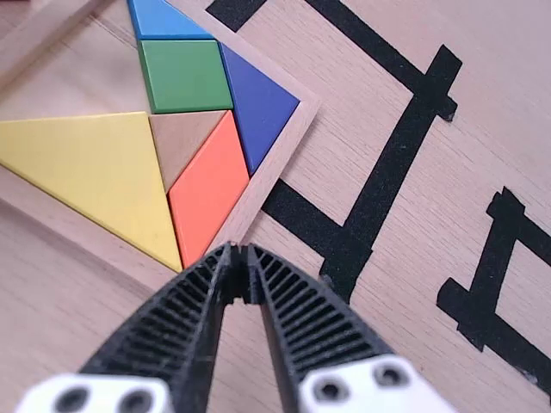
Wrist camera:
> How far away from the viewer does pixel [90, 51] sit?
approximately 170 mm
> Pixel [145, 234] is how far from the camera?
approximately 151 mm
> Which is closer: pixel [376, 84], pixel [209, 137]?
pixel [209, 137]
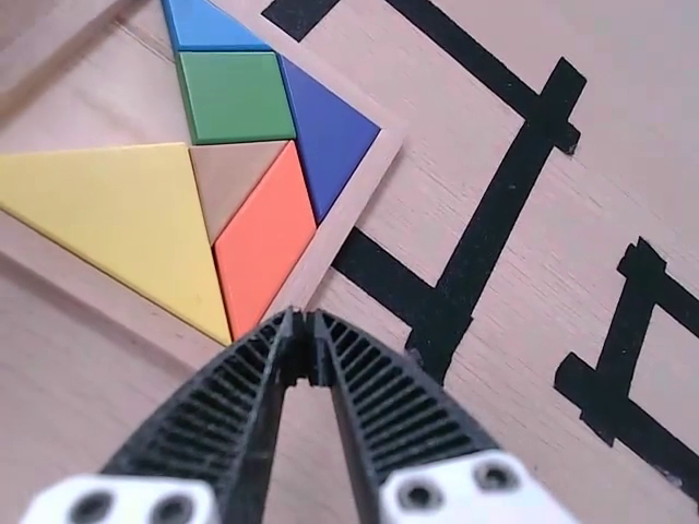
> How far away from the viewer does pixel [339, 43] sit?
approximately 210 mm
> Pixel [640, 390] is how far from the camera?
approximately 214 mm
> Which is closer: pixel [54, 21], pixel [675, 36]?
pixel [54, 21]
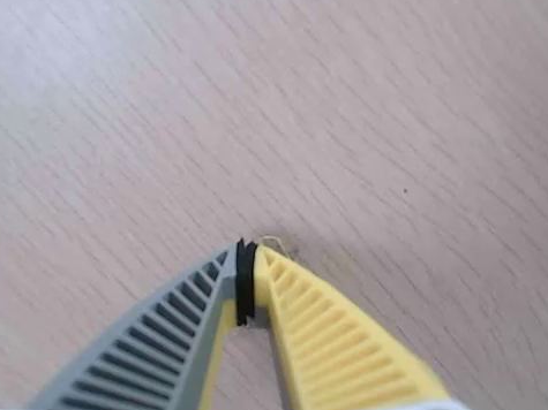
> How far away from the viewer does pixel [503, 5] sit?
approximately 109 mm
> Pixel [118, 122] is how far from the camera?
approximately 120 mm
